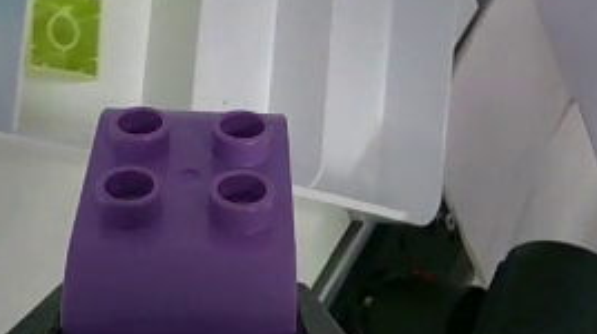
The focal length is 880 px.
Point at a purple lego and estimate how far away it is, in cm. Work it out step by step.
Pixel: (181, 274)
Edge pixels: (68, 264), (295, 273)
Apparent size = sqrt((295 - 68)**2 + (273 - 264)**2) = 227 px
True size ~ 3.1 cm
Distance = focal length * true size / apparent size = 880 * 3.1 / 227 = 12.0 cm
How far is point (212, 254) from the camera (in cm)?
12.0
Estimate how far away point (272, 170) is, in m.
0.135
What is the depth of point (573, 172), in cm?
68.5
